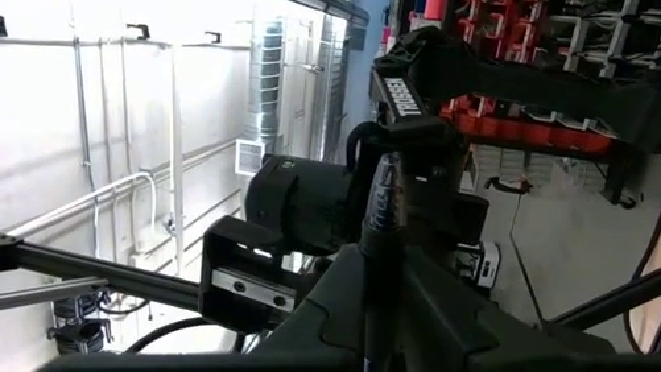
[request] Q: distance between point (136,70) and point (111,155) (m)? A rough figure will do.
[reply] Around 0.58 meters
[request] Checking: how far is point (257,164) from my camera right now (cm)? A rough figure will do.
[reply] Around 400 centimeters
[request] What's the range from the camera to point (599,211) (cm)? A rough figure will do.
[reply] Around 261 centimeters
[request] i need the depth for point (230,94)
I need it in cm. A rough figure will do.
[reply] Around 398 centimeters
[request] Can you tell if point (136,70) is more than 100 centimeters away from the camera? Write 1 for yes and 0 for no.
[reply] 1
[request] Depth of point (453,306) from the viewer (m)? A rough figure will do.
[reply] Around 0.07 meters
